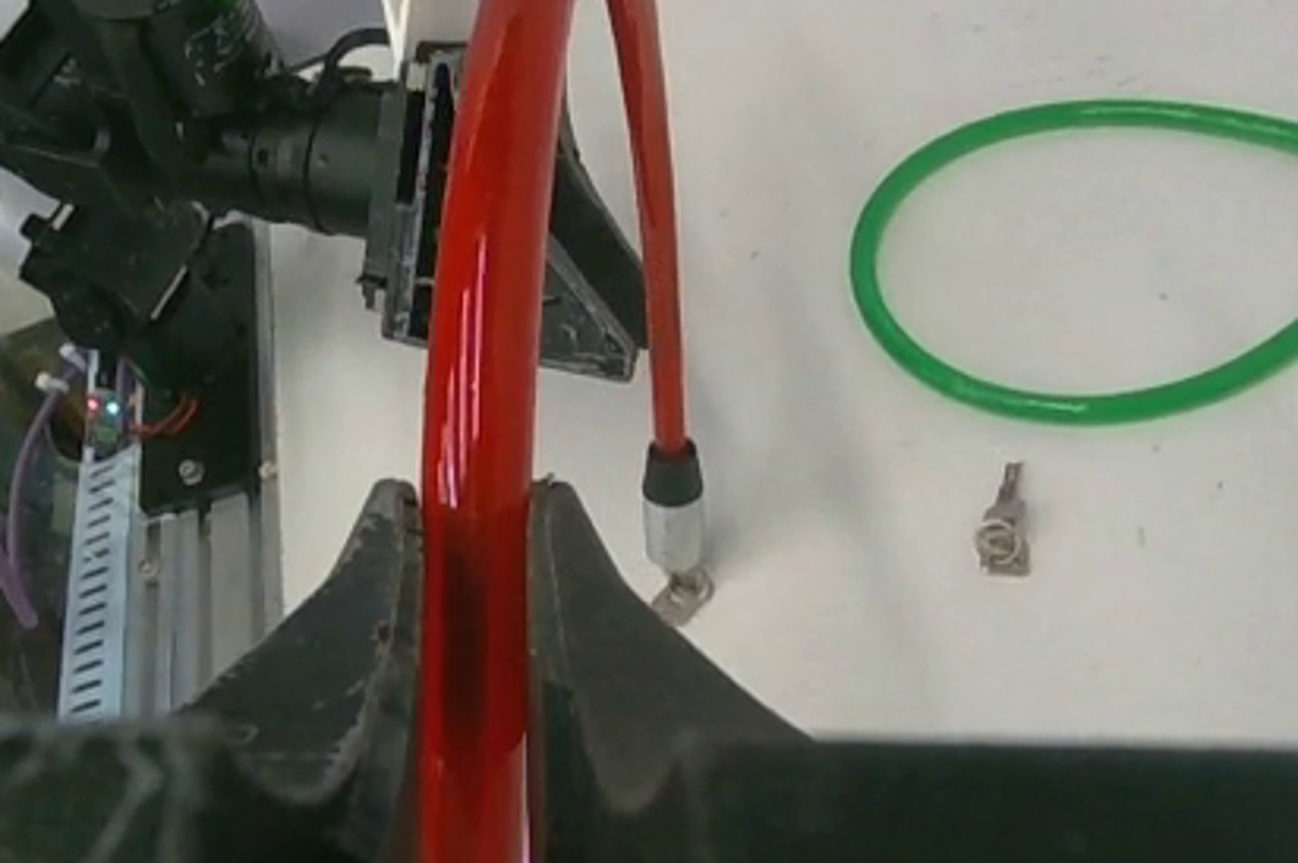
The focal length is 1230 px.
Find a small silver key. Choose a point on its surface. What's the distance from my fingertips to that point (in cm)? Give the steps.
Where the fingertips would meet: at (484, 504), depth ≈ 14.9 cm
Small silver key: at (1006, 524), depth ≈ 49.7 cm
Ahead = object depth - fingertip depth = 49.7 - 14.9 = 34.8 cm
Right of the fingertips ≈ 20.9 cm
Down from the fingertips ≈ 5.0 cm
Total distance = sqrt(ahead^2 + right^2 + down^2) = sqrt(34.8^2 + 20.9^2 + 5.0^2) = 40.9 cm
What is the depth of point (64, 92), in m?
0.476
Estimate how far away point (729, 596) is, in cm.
52.9
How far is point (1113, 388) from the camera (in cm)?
52.2
